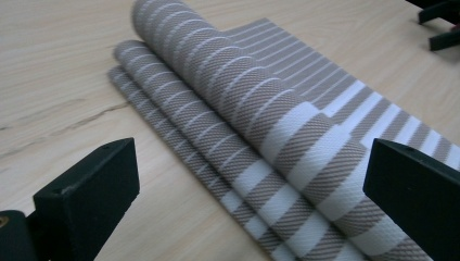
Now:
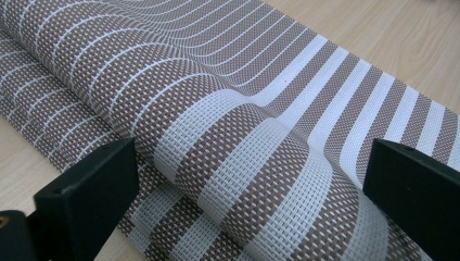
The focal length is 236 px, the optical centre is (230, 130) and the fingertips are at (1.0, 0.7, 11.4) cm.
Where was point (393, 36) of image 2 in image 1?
[419, 89]
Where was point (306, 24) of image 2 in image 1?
[348, 70]
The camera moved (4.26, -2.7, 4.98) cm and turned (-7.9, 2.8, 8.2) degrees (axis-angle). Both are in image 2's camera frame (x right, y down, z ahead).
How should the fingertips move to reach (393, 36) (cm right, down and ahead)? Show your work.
In image 1: (419, 89)
Lens distortion: small
Without the rotation = (419, 89) rotated by (7.9, -2.8, -8.2) degrees = (398, 30)
Parallax in y = 30 − 36 = -6 px, too small to triangulate
Estimated depth ≈ 25.4 cm
Right of the camera ≈ 17.7 cm
Down from the camera ≈ -10.2 cm
Offset = (right, down, depth) − fingertips = (17.7, -10.2, 25.4) − (1.0, 0.7, 11.4) = (16.7, -10.9, 14.0) cm
Between the fingers? no
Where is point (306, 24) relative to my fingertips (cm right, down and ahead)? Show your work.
In image 1: (348, 70)
Lens distortion: small
Without the rotation = (348, 70) rotated by (7.9, -2.8, -8.2) degrees = (327, 20)
Parallax in x = 327 − 306 = 21 px
Pixels from centre = 327 − 230 = 97 px
Depth = (focal length × move right − pixels from centre × move ahead) / parallax = (236 × 4.26 − 97 × 4.98) / 21 = (1005.36 − 483.06) / 21 = 522.3 / 21 = 24.9 cm
Right of the camera ≈ 8.1 cm
Down from the camera ≈ -11.3 cm
Offset = (right, down, depth) − fingertips = (8.1, -11.3, 24.9) − (1.0, 0.7, 11.4) = (7.1, -12.0, 13.5) cm
Between the fingers? no
